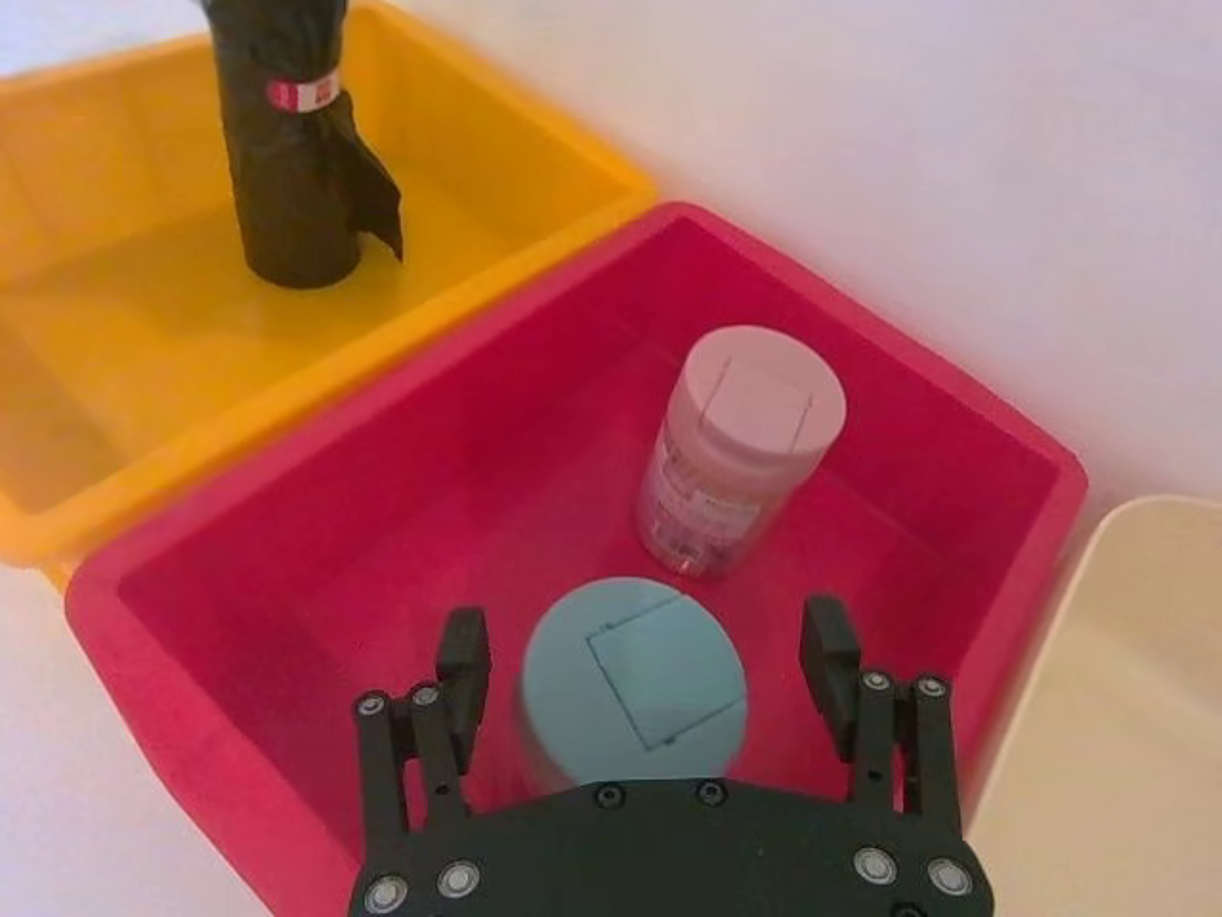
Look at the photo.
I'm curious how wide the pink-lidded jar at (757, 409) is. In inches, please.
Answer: about 1.7 in
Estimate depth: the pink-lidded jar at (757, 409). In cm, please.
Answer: about 21.4 cm
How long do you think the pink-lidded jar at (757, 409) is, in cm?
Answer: about 8.7 cm
